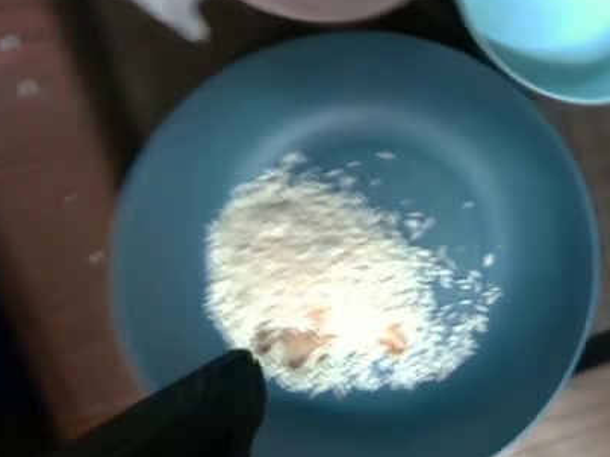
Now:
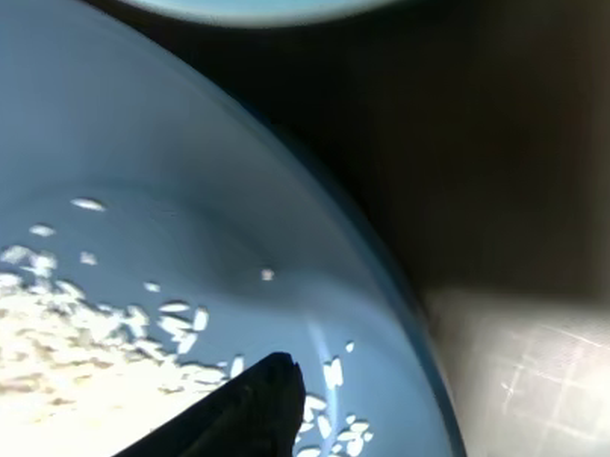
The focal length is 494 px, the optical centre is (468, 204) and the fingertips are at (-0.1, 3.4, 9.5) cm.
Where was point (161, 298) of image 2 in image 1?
[408, 209]
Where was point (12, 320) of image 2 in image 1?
[325, 207]
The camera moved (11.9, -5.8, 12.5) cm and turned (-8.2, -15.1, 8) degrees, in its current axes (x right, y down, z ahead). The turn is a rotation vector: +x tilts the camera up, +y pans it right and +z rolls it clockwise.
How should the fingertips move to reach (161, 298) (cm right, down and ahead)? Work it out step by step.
Same point in image 1: (408, 209)
Lens distortion: small
Corrected for the turn = (408, 209) rotated by (8.2, 15.1, -8) degrees = (535, 137)
Disparity in x = 535 − 161 = 374 px
Pixels from centre = 535 − 468 = 67 px
Depth = (focal length × move right − pixels from centre × move ahead) ÷ disparity = (494 × 11.9 − 67 × 12.5) ÷ 374 = (5878.6 − 837.5) ÷ 374 = 5041.1 ÷ 374 = 13.5 cm
Right of the camera = (x − centre x) × depth ÷ focal length = (161 − 468) × 13.5 ÷ 494 = -8.4 cm
Down from the camera = (y − centre y) × depth ÷ focal length = (298 − 204) × 13.5 ÷ 494 = 2.6 cm
From the fingertips = (right, down, depth) − fingertips = (-8.4, 2.6, 13.5) − (-0.1, 3.4, 9.5) = (-8.3, -0.8, 4.0) cm
Between the fingers? no
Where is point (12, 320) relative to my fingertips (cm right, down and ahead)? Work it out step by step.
Same point in image 1: (325, 207)
Lens distortion: small
Corrected for the turn = (325, 207) rotated by (8.2, 15.1, -8) degrees = (455, 147)
Disparity in x = 455 − 12 = 443 px
Pixels from centre = 455 − 468 = -13 px
Depth = (focal length × move right − pixels from centre × move ahead) ÷ disparity = (494 × 11.9 − (-13) × 12.5) ÷ 443 = (5878.6 − (-162.5)) ÷ 443 = 6041.1 ÷ 443 = 13.6 cm
Right of the camera = (x − centre x) × depth ÷ focal length = (12 − 468) × 13.6 ÷ 494 = -12.6 cm
Down from the camera = (y − centre y) × depth ÷ focal length = (320 − 204) × 13.6 ÷ 494 = 3.2 cm
From the fingertips = (right, down, depth) − fingertips = (-12.6, 3.2, 13.6) − (-0.1, 3.4, 9.5) = (-12.5, -0.2, 4.1) cm
Between the fingers? no
